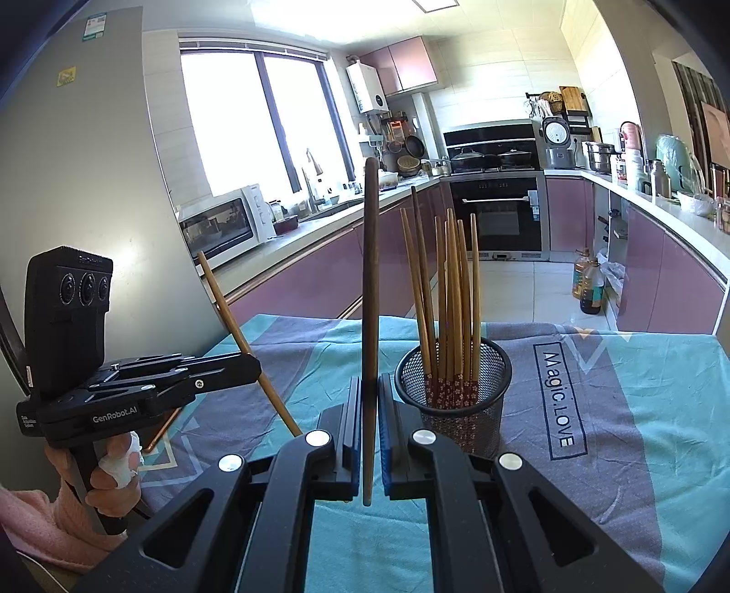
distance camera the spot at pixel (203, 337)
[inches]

~22.9 inches

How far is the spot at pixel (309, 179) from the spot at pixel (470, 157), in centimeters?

~140.9 centimeters

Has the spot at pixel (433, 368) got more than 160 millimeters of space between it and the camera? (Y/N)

Y

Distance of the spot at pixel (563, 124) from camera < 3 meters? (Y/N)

Y

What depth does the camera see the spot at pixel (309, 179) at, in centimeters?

~157.2 centimeters

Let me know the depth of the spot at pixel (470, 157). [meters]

~2.002 meters

